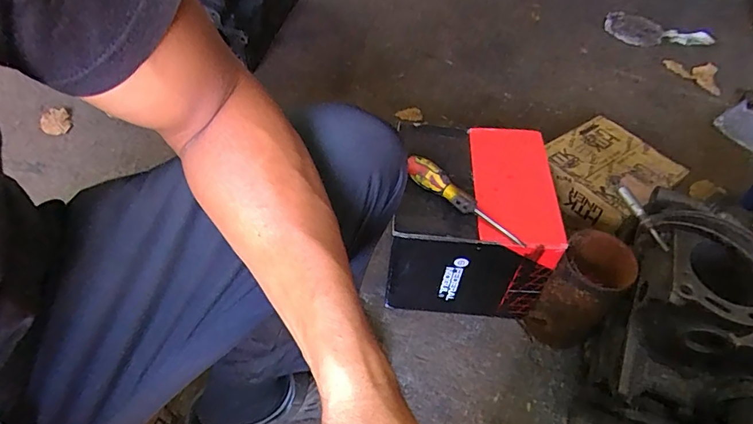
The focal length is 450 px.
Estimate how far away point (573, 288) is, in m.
0.636
